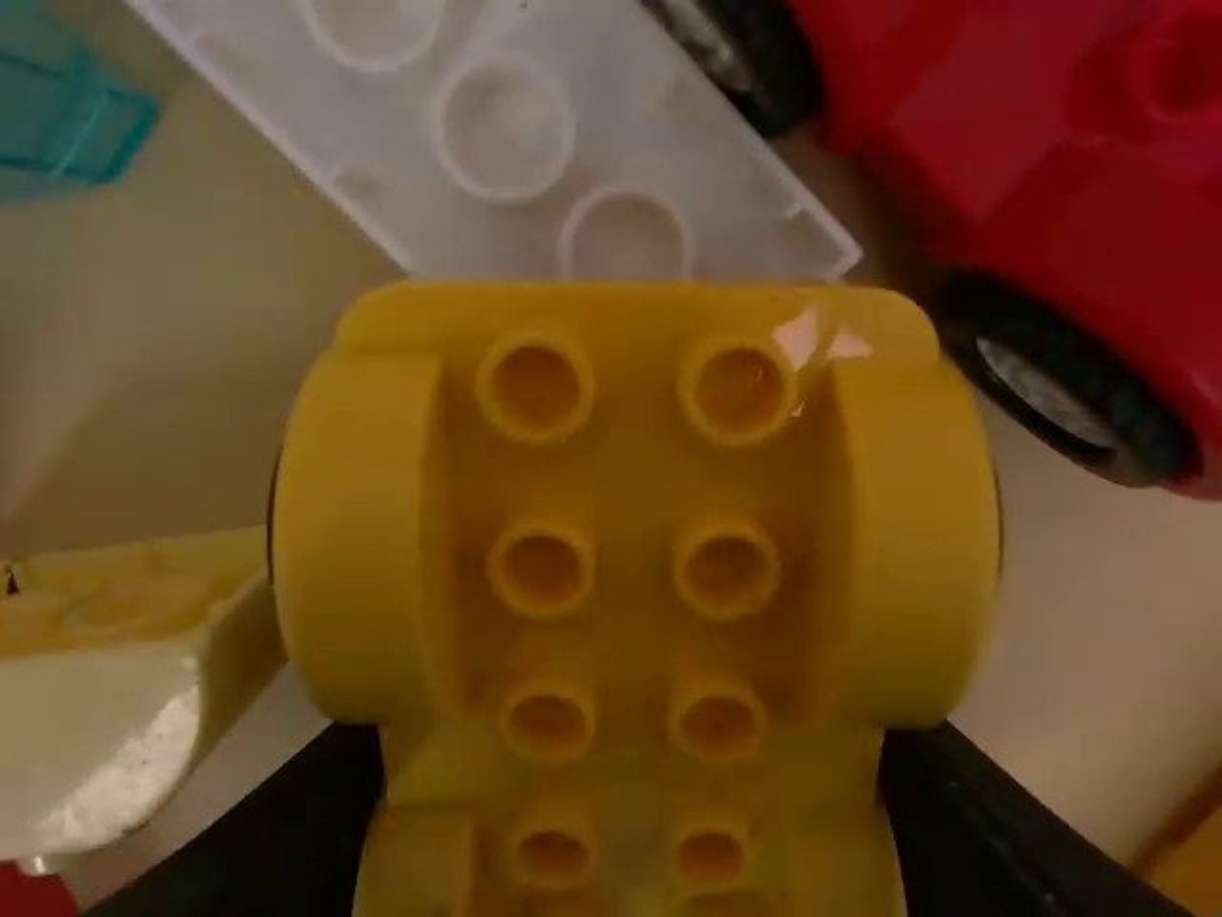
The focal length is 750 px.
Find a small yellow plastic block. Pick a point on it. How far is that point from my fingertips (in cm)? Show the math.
Where the fingertips would meet: at (631, 736), depth ≈ 9.5 cm
Small yellow plastic block: at (634, 553), depth ≈ 6.7 cm
Forward = object depth - fingertip depth = 6.7 - 9.5 = -2.8 cm
Right of the fingertips ≈ 0.0 cm
Down from the fingertips ≈ -2.7 cm
Total distance = √(forward² + right² + down²) = √((-2.8)² + 0.0² + (-2.7)²) = 3.9 cm
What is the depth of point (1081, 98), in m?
0.06
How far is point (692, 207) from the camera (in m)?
0.07
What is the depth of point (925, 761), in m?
0.07
